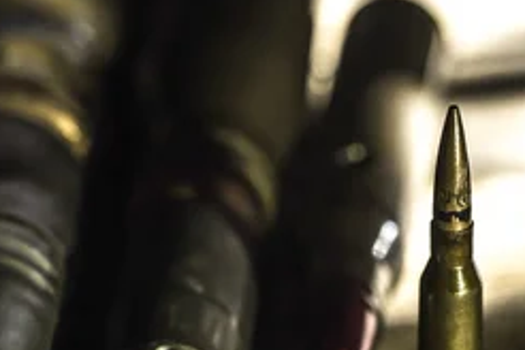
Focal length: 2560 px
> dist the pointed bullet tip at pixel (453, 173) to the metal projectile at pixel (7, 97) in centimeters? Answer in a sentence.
Going straight from the pointed bullet tip at pixel (453, 173) to the metal projectile at pixel (7, 97) covers 11.2 cm.
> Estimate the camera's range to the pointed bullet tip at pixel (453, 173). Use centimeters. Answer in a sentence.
Looking through the camera, the pointed bullet tip at pixel (453, 173) is about 37.7 cm away.
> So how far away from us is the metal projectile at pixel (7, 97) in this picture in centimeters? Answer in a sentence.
The metal projectile at pixel (7, 97) lies at roughly 46.2 cm from the camera.
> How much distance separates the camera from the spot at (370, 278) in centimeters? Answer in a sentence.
The estimated depth of the spot at (370, 278) from the camera is 41.3 cm.
